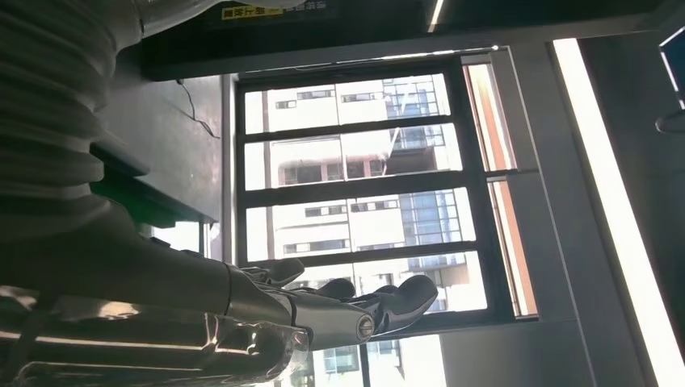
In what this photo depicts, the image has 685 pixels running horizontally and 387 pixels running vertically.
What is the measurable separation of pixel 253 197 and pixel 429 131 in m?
1.863

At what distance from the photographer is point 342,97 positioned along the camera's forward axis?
143.23 inches

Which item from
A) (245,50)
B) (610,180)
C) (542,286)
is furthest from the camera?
(542,286)

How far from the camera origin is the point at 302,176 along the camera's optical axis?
3.498 meters

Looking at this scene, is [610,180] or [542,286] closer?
[610,180]

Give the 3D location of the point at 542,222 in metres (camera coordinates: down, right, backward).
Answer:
(0.214, 1.777, -3.055)

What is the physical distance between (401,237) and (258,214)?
1.407 meters

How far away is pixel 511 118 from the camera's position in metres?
3.341

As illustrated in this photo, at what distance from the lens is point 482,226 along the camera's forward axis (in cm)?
316.4

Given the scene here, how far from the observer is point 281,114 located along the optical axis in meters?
3.669

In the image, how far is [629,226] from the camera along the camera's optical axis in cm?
192.2

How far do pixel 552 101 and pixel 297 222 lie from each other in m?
2.633

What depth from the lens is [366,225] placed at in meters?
3.306

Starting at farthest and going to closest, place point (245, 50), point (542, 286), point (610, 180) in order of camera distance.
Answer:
1. point (542, 286)
2. point (610, 180)
3. point (245, 50)

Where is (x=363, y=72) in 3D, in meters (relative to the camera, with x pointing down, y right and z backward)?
(-1.318, 0.236, -3.653)

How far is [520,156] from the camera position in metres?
3.237

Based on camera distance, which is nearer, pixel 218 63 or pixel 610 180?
pixel 218 63

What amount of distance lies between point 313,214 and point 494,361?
6.606 ft

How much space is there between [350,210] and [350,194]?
0.151m

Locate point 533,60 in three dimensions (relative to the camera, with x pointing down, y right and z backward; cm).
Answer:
(-131.8, 183.0, -328.6)

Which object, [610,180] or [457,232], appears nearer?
[610,180]

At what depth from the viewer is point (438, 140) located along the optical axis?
134.21 inches

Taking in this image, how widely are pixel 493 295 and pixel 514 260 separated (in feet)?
1.221
